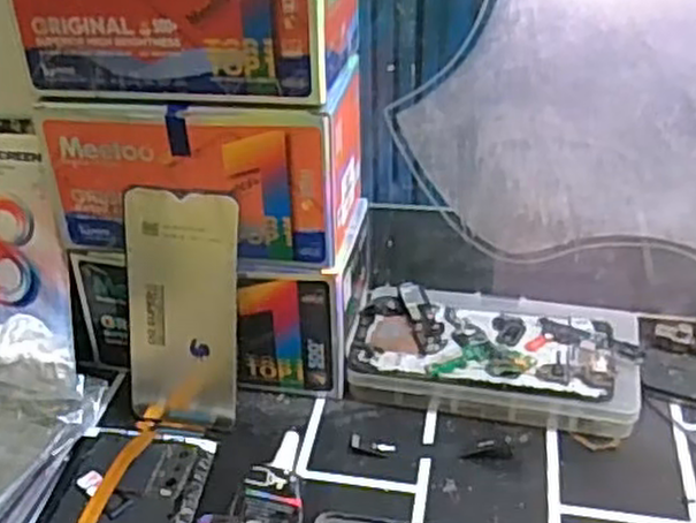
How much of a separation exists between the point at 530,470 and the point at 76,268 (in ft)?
1.003

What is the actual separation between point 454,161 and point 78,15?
0.815ft

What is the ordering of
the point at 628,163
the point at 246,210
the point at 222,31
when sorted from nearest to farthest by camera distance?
the point at 222,31 → the point at 246,210 → the point at 628,163

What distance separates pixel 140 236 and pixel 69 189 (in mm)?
54

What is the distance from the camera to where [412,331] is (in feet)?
1.788

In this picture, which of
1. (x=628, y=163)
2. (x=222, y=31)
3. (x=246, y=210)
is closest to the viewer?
(x=222, y=31)

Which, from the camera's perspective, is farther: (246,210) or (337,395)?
(337,395)

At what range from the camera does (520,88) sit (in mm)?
519

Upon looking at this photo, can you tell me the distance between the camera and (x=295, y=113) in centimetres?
44.0

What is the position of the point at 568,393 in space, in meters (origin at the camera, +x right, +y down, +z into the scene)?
(0.126, 0.077, 0.496)

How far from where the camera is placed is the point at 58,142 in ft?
1.565

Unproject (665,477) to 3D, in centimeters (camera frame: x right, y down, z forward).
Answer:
(17.3, 11.9, 47.6)

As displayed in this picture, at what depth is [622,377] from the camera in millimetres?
510

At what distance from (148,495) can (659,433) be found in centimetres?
29.7

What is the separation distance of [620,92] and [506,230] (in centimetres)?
11.0

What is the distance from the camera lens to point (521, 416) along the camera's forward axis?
1.696 feet

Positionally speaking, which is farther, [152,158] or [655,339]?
[655,339]

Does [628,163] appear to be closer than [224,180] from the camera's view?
No

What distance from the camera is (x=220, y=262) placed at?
0.481 metres

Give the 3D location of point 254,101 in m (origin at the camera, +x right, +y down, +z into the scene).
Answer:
(-0.050, -0.084, 0.444)

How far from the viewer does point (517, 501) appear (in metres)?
0.463

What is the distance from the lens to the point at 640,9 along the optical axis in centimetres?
48.2

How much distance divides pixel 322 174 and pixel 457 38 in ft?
0.406
